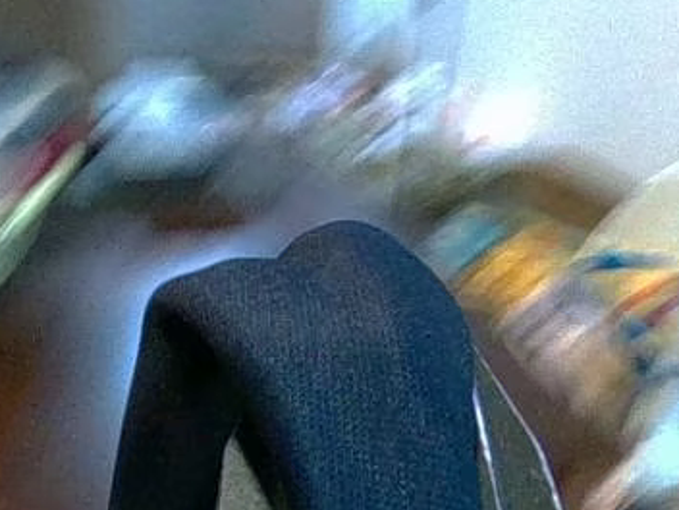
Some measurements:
Question: Estimate the distance that separates the spot at pixel 224,323 and the spot at pixel 510,497.
A. 0.5 cm
B. 1.7 cm
C. 3.2 cm
D. 0.9 cm
Answer: C

Question: What's the spatial distance between the spot at pixel 444,408 and the spot at pixel 328,377?
A. 2.3 cm
B. 10.1 cm
C. 1.1 cm
D. 4.8 cm
Answer: C

Question: Tell me how far into the scene the spot at pixel 332,493 sits, measured from the camera.
A. 2.3 cm
B. 4.0 cm
C. 6.9 cm
D. 12.0 cm
Answer: C

Question: What's the camera's distance to the spot at pixel 444,408?
A. 15.2 cm
B. 7.4 cm
C. 3.6 cm
D. 1.8 cm
Answer: B

Question: Compute the depth of the spot at pixel 529,480 in camera coordinates.
A. 8.0 cm
B. 17.3 cm
C. 37.4 cm
Answer: A

Question: Is distance camera to the spot at pixel 224,323 smaller than 20 cm?
A. No
B. Yes
Answer: B

Question: Camera distance of the spot at pixel 456,354?
A. 4.2 cm
B. 7.8 cm
Answer: B

Question: distance from camera to the spot at pixel 328,377?
A. 15.8 cm
B. 33.7 cm
C. 7.4 cm
D. 71.9 cm
Answer: C

